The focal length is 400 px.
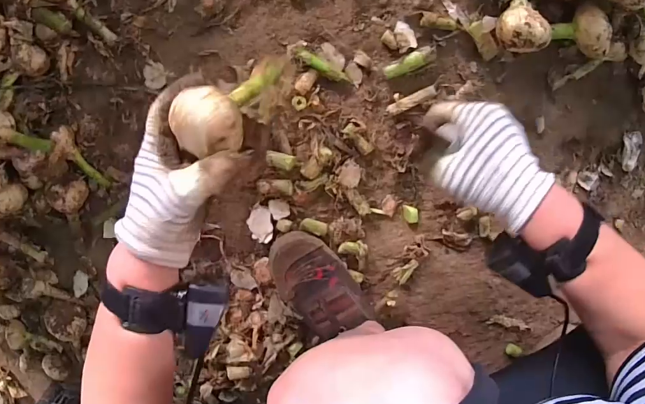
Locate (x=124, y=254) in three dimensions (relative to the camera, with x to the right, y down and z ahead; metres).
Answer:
(-0.150, 0.044, 0.273)

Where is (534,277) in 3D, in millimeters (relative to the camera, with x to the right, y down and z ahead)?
(184, 70, 304)

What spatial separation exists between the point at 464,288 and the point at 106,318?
0.456 meters

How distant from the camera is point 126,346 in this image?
0.864 ft

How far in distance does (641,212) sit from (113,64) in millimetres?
834

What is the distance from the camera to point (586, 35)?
347 mm

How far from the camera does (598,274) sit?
24.7cm

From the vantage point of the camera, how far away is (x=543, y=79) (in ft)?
1.389

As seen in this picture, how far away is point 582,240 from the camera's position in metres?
0.251

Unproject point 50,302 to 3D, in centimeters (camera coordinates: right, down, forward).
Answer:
(-47.5, 19.4, 56.1)

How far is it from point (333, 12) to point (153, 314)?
0.352 meters

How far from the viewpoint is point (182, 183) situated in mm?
260

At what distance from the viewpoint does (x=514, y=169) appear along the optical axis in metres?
0.268

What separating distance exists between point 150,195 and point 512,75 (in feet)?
1.359

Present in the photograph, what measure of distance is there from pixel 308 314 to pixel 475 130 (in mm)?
315

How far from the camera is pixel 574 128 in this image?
17.83 inches

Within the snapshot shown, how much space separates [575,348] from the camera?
0.410 m
